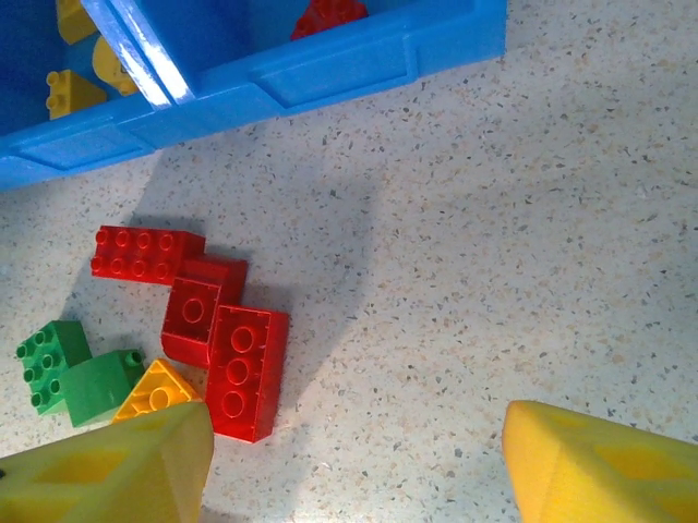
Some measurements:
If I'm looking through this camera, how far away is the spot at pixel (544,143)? Approximately 20.3 centimetres.
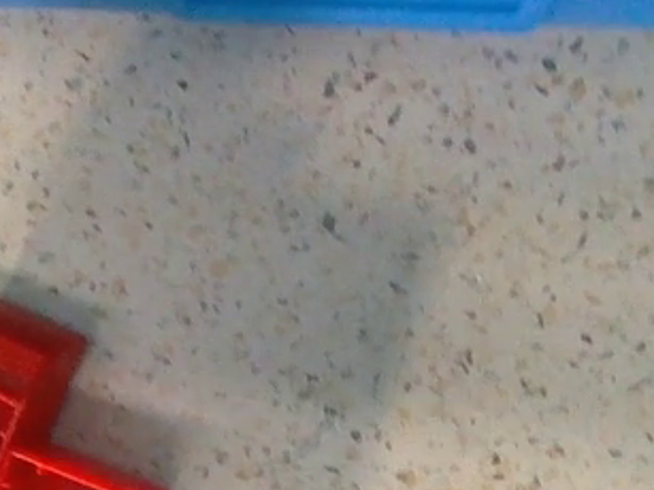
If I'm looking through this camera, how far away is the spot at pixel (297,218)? Approximately 19.1 centimetres.
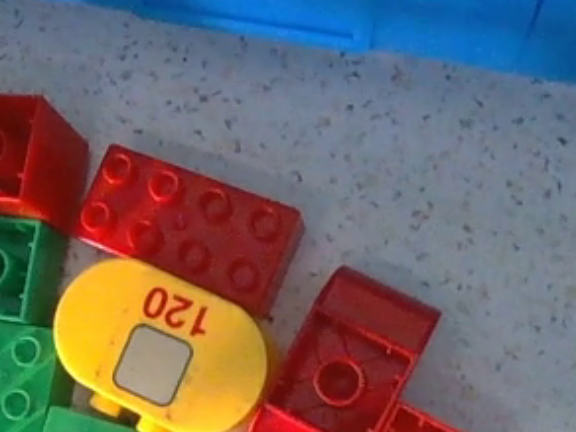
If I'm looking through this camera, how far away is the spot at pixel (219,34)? Approximately 26.6 centimetres.
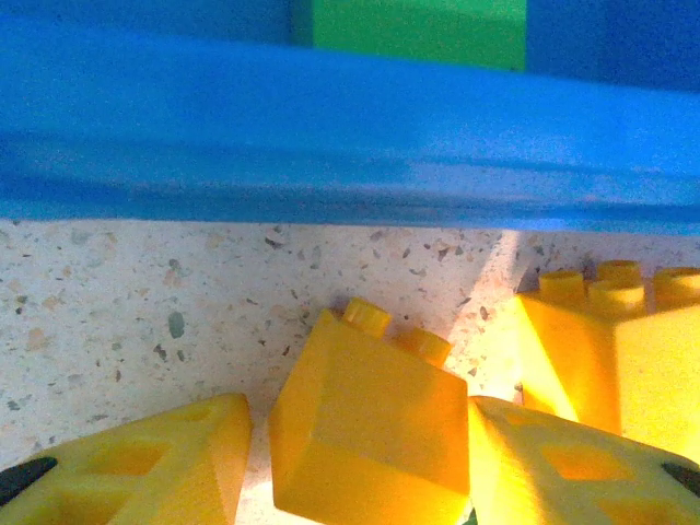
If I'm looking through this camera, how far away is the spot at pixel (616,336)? Approximately 7.7 centimetres.
